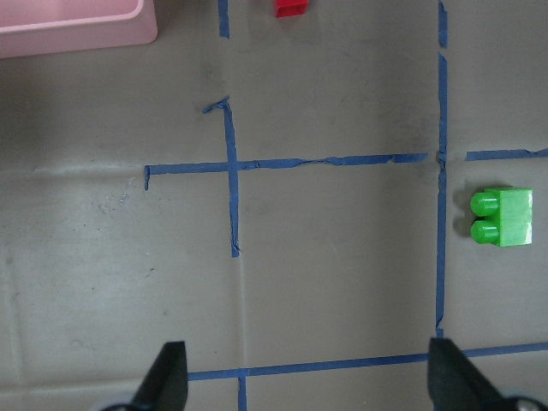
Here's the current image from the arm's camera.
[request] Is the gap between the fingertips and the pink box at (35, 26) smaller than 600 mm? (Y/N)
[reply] Y
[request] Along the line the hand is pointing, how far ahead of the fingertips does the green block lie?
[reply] 277 mm
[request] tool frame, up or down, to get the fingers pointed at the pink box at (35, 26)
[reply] up
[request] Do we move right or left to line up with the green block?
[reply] right
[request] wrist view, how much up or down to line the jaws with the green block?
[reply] 23 mm up
